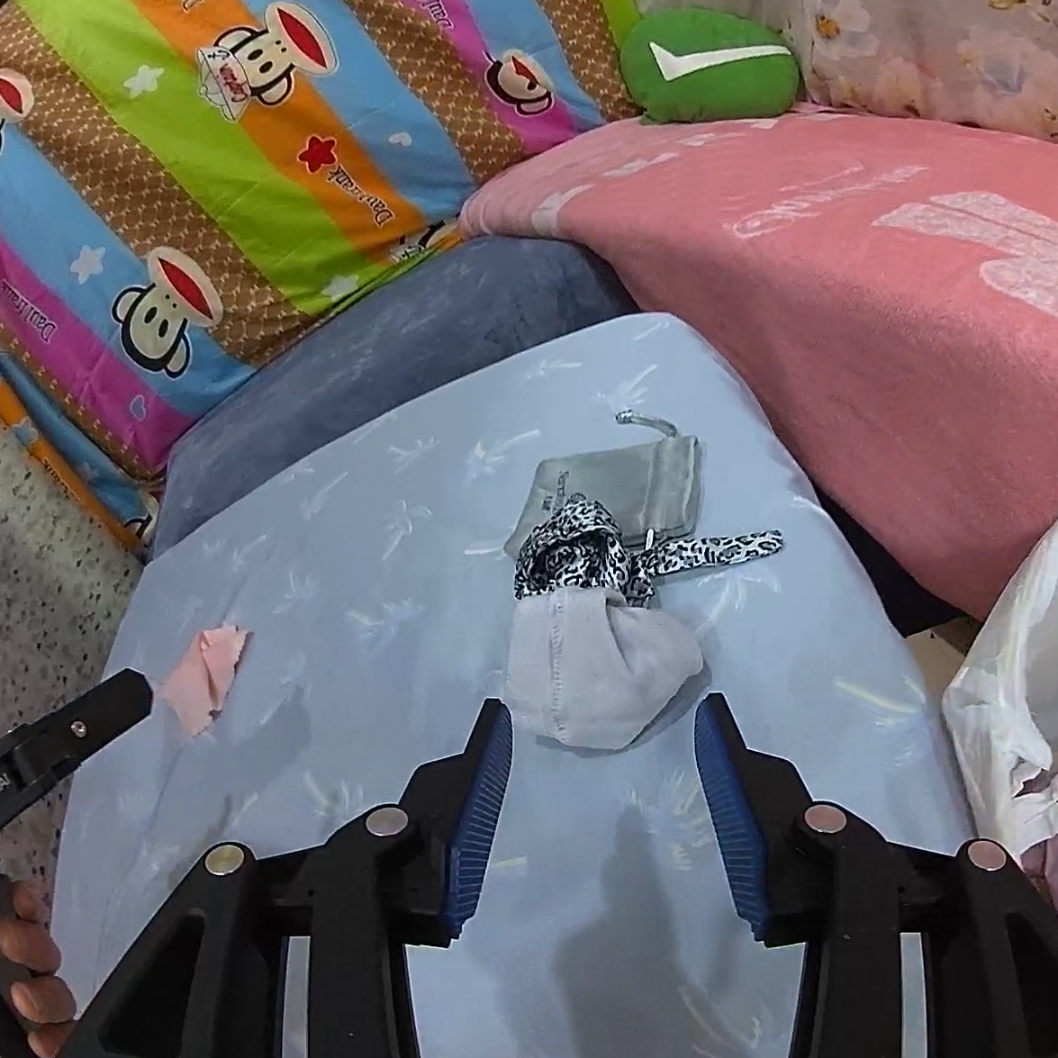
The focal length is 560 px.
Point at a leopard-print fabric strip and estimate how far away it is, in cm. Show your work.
Position in the image: (589, 552)
Edge pixels: (521, 544), (751, 560)
Apparent size = √((751 − 521)² + (560 − 544)²) = 231 px
Actual size ≈ 10.3 cm
Distance = focal length × actual size / apparent size = 560 × 10.3 / 231 = 25.0 cm
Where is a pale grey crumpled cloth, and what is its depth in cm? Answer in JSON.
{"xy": [599, 669], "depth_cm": 19.0}
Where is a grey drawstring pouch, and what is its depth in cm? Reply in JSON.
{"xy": [645, 479], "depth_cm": 28.2}
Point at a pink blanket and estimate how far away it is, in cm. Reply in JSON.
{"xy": [959, 318], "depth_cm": 24.9}
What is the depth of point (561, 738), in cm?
19.7
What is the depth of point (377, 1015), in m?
0.043
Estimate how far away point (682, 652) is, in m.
0.201
